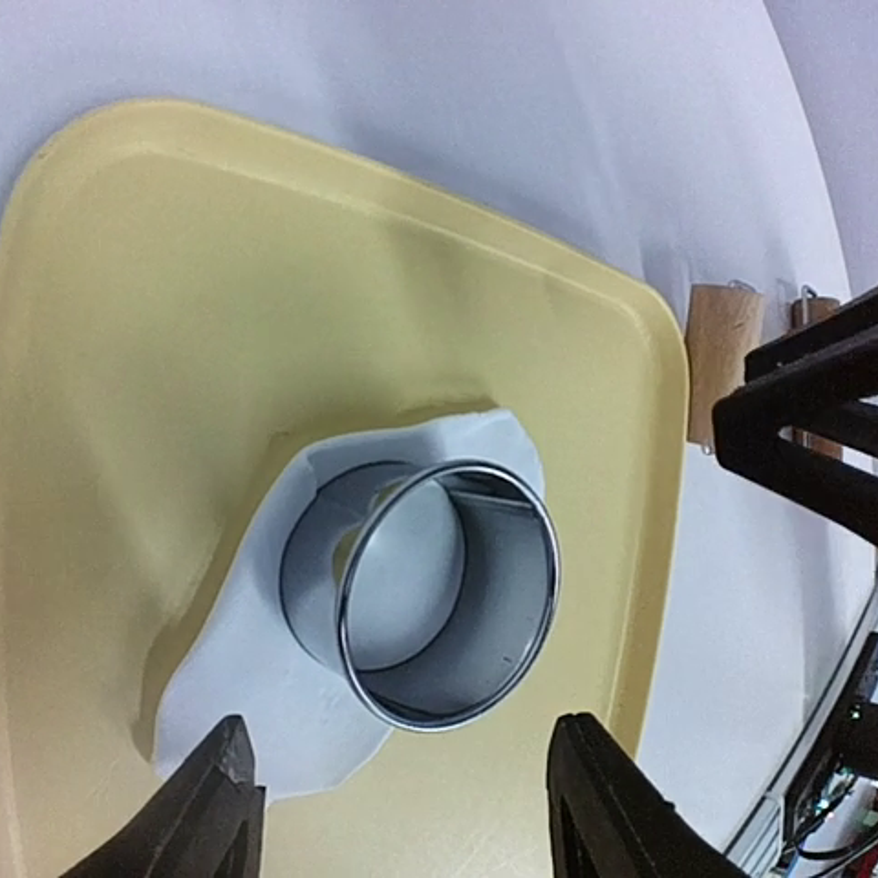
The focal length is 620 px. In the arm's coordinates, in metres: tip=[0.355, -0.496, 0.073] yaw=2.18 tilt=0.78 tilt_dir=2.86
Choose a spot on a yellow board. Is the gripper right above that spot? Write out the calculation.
Yellow board: at (220, 291)
Spot straight below the gripper: (267, 648)
Gap right in the picture ≈ -0.010 m
Gap up in the picture ≈ 0.085 m
Picture right, in the arm's axes = (cos(yaw), sin(yaw)) = (cos(2.18), sin(2.18)) = (-0.572, 0.820)
Picture up, in the arm's axes = (-sin(yaw), cos(yaw)) = (-0.820, -0.572)
Move = gap right × picture right + gap up × picture up = -0.010 × (-0.572, 0.820) + 0.085 × (-0.820, -0.572) = (-0.064, -0.057) m
New position = tip + move = (0.355, -0.496) + (-0.064, -0.057) = (0.291, -0.553) m
Length of the move = √((-0.064)² + (-0.057)²) = 0.086 m
Lined up (within 0.02 m)? 0.086 ≥ 0.02, so no
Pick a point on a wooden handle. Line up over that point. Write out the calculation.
Wooden handle: at (725, 324)
Spot straight below the gripper: (267, 648)
Gap right in the picture ≈ 0.163 m
Gap up in the picture ≈ 0.092 m
Picture right, in the arm's axes = (cos(yaw), sin(yaw)) = (cos(2.18), sin(2.18)) = (-0.572, 0.820)
Picture up, in the arm's axes = (-sin(yaw), cos(yaw)) = (-0.820, -0.572)
Move = gap right × picture right + gap up × picture up = 0.163 × (-0.572, 0.820) + 0.092 × (-0.820, -0.572) = (-0.169, 0.081) m
New position = tip + move = (0.355, -0.496) + (-0.169, 0.081) = (0.186, -0.415) m
Length of the move = √((-0.169)² + 0.081²) = 0.187 m
Lined up before moving (within 0.02 m)? 0.187 ≥ 0.02, so no
